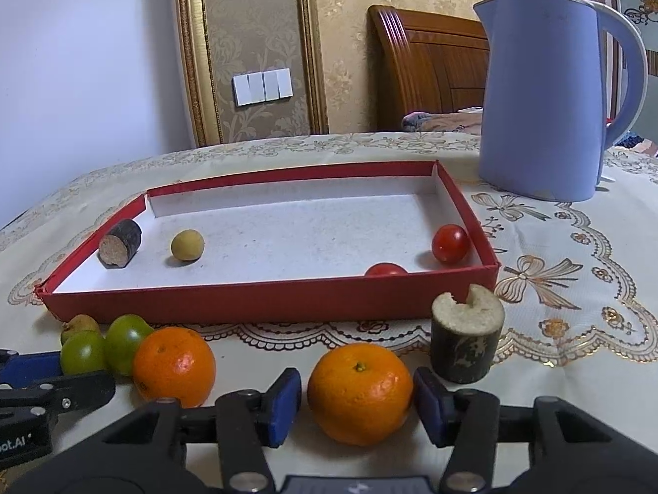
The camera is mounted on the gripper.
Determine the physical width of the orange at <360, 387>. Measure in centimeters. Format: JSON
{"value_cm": 3.6}
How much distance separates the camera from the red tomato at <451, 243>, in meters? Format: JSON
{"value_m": 0.240}
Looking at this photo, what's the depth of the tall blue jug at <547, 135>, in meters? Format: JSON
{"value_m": 0.319}
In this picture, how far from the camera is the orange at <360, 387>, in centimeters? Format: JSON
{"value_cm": 11.9}
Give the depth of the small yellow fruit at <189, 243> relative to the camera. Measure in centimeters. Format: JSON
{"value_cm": 27.1}
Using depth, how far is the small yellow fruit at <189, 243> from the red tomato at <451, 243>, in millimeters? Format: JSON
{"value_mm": 198}
